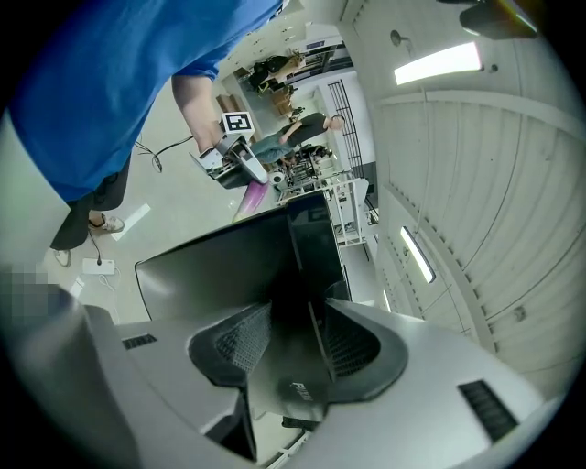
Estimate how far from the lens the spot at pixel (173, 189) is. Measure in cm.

Maybe 103 cm.

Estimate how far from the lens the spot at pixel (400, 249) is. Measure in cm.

Maybe 325 cm.

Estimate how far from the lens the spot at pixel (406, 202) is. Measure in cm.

Maybe 237 cm.

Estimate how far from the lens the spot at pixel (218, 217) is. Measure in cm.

Maybe 155 cm.

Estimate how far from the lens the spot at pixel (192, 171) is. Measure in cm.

Maybe 127 cm.

